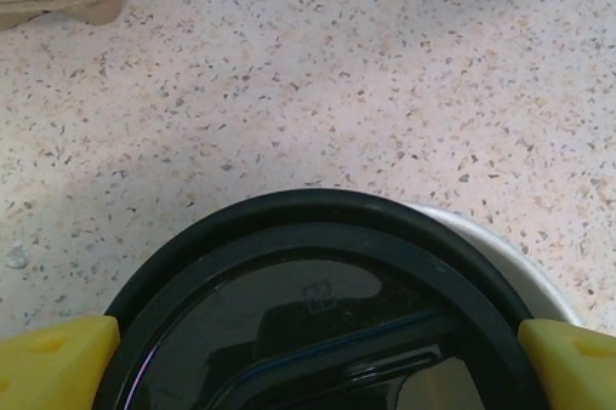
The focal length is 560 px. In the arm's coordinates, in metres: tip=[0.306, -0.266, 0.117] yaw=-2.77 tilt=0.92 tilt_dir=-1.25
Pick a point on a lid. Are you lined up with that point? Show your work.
Lid: pixel (320, 337)
Going straight down, the gripper lands at: (317, 347)
Gap right in the image: about -0.001 m
Gap up in the image: about 0.001 m
Image right, in the arm's axes = (cos(yaw), sin(yaw)) = (cos(-2.77), sin(-2.77)) = (-0.932, -0.363)
Image up, in the arm's axes = (-sin(yaw), cos(yaw)) = (0.363, -0.932)
Move = gap right * image right + gap up * image up = -0.001 * (-0.932, -0.363) + 0.001 * (0.363, -0.932) = (0.001, -0.001) m
New position = tip + move = (0.306, -0.266) + (0.001, -0.001) = (0.307, -0.267) m
Length of the move = sqrt(0.001^2 + (-0.001)^2) = 0.001 m
Lined up (within 0.02 m)? 0.001 < 0.02, so yes
